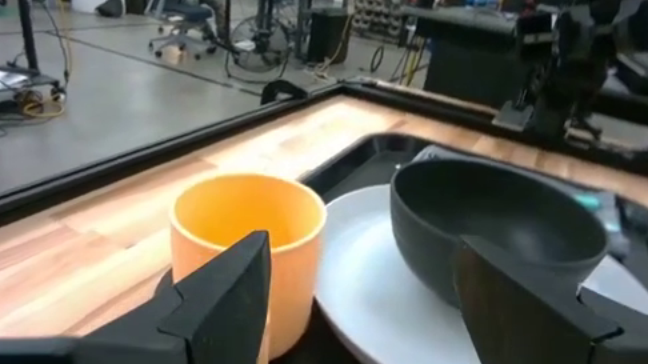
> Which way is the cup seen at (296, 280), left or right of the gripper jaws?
Left for the cup seen at (296, 280).
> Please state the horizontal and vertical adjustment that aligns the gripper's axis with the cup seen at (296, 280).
Move the gripper 0.025 metres to the left and 0.074 metres down.
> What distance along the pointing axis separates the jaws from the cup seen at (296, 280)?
0.097 metres or so.
